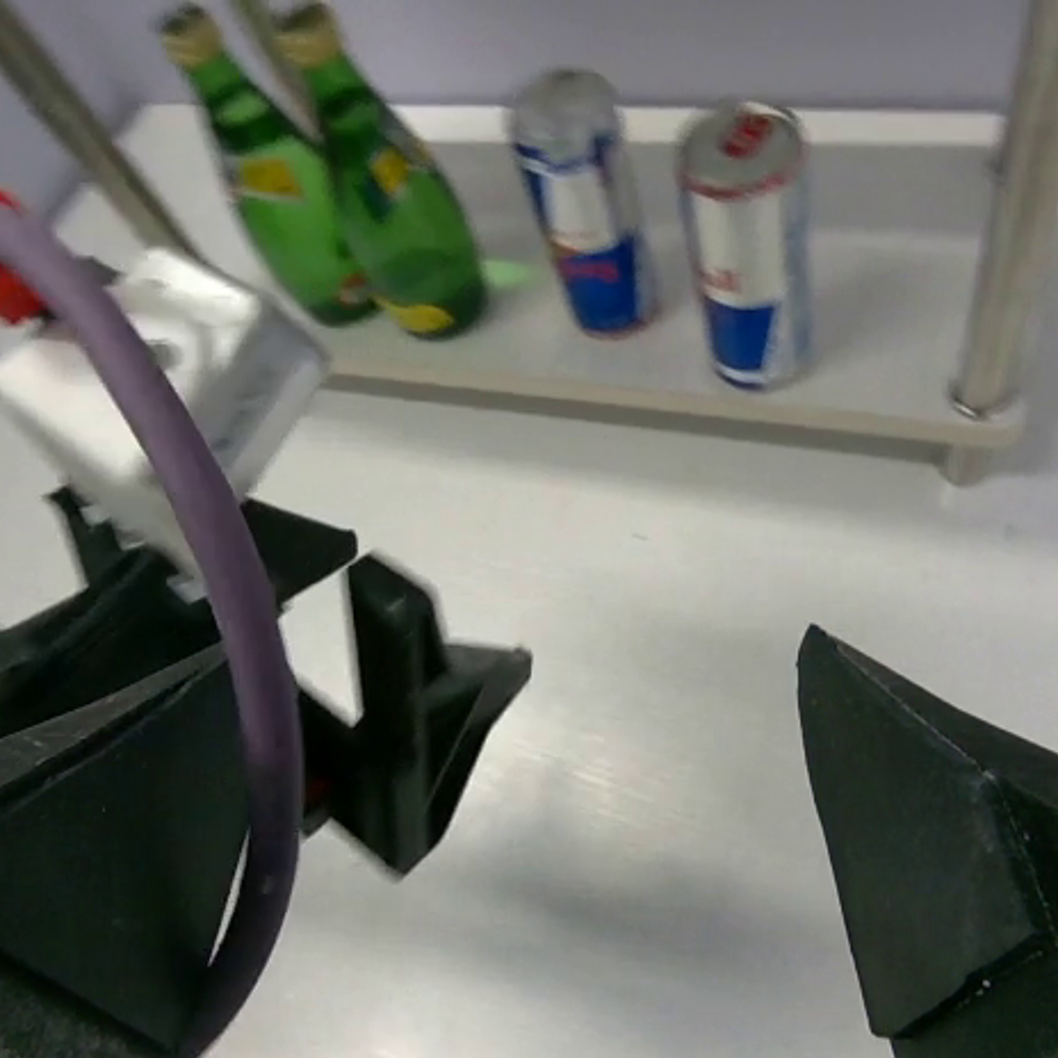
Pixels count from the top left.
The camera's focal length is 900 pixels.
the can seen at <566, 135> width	4.9 cm
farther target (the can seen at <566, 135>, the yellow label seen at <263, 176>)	the yellow label
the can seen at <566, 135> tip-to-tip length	13.4 cm
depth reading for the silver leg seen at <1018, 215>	32.9 cm
